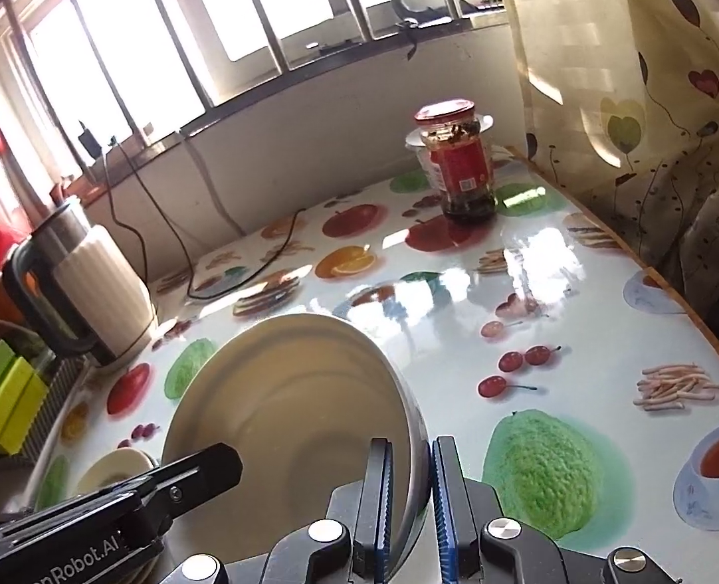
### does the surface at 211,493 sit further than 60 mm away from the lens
yes

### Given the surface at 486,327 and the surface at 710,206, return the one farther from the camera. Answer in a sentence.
The surface at 710,206 is further.

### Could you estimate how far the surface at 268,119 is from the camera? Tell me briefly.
Depth: 609 mm.

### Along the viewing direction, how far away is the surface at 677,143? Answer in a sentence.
The surface at 677,143 sits about 385 mm away.

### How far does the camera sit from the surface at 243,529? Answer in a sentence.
That's 138 mm.

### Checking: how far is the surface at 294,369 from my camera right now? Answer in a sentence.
The camera is 157 mm from the surface at 294,369.

